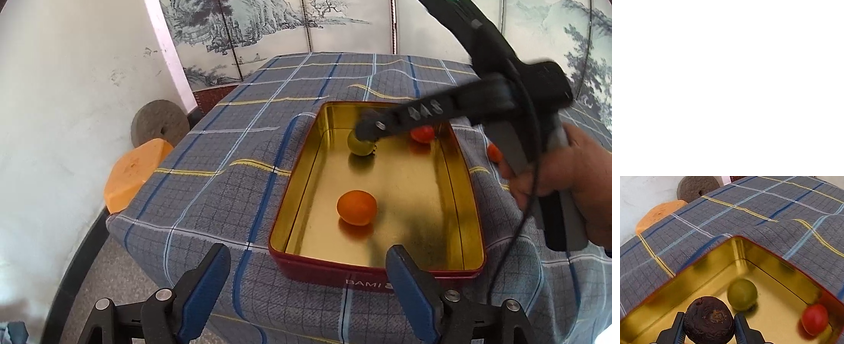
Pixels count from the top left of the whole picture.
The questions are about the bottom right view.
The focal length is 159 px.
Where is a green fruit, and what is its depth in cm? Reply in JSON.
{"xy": [742, 295], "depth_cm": 17.3}
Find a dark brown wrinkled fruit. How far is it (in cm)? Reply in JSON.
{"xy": [708, 322], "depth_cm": 10.2}
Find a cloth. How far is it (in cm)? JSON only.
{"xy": [801, 209], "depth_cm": 28.5}
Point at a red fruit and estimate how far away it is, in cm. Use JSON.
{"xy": [815, 319], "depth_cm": 13.3}
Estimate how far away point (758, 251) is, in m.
0.192
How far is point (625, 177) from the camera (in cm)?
108.4
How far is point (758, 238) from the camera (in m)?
0.239
